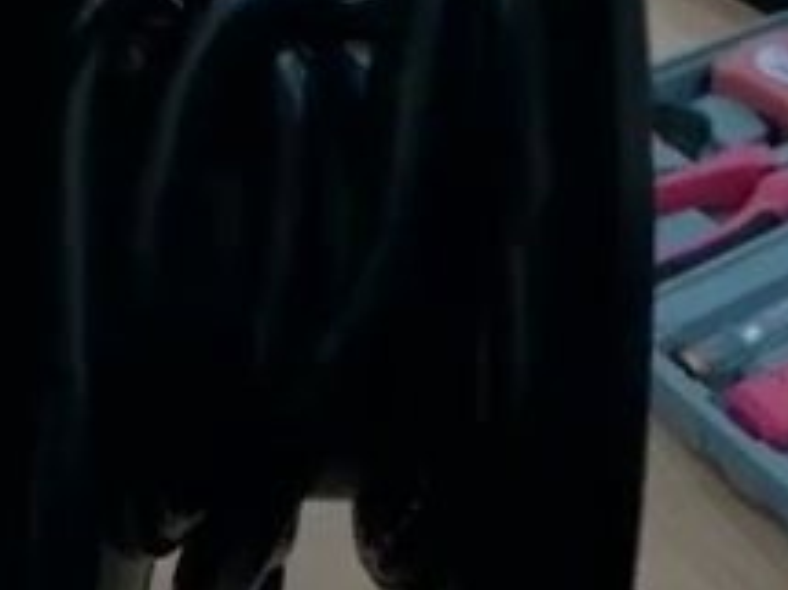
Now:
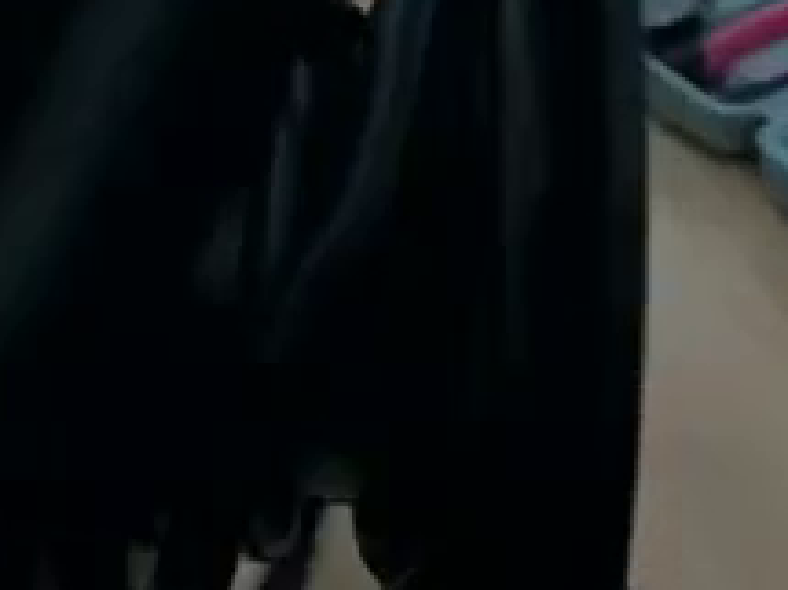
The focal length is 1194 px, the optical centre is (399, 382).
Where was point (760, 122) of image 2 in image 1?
hidden
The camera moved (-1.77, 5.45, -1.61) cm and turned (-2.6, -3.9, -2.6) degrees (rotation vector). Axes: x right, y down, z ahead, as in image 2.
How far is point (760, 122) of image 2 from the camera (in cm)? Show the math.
Match in image 1: hidden, so can't triangulate
Estimated depth ≈ 40.5 cm
